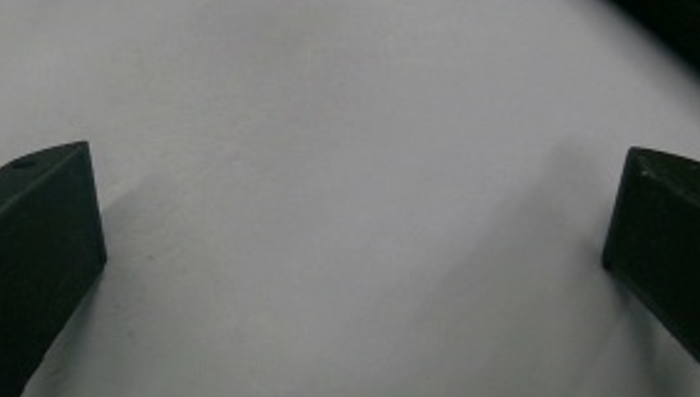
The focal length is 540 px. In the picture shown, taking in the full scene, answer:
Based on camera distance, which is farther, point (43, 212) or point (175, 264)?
point (175, 264)

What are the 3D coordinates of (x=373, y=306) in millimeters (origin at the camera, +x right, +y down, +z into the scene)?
(4, 19, 96)

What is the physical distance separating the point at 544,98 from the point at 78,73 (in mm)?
100

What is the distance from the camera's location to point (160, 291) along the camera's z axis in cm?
9.4

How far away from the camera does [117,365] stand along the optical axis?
8.9 centimetres

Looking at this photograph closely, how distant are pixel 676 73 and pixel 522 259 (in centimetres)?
6.0

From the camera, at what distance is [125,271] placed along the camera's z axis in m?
0.10

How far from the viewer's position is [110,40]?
4.49 inches

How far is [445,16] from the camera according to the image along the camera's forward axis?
0.12 metres

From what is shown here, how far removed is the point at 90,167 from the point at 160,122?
0.093ft

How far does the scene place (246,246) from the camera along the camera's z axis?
9.9 centimetres

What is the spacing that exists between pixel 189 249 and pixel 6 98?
0.172 ft

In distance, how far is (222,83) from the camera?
11.2cm

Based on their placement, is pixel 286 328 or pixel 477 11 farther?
pixel 477 11

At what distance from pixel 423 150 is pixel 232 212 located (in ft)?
0.13

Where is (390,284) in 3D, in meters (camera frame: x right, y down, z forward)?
(0.007, 0.015, 0.098)

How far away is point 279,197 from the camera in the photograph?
0.10 m

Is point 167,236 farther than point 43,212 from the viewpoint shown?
Yes

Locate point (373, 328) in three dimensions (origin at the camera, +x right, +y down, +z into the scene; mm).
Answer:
(4, 23, 95)

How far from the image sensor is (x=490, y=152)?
0.363ft

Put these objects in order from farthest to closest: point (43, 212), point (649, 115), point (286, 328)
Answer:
point (649, 115)
point (286, 328)
point (43, 212)

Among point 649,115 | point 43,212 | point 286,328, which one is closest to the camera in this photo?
point 43,212
